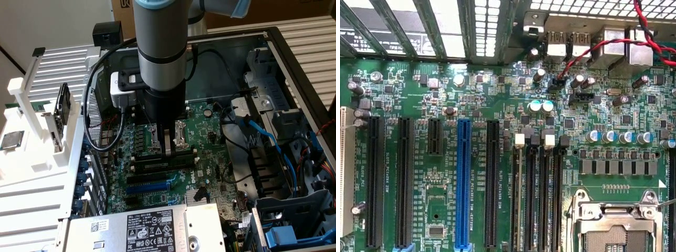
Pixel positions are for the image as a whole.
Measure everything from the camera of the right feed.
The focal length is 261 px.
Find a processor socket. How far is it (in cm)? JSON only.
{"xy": [617, 245], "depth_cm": 20.0}
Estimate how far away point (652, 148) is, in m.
0.206
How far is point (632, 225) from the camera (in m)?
0.199
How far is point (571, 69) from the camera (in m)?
0.200
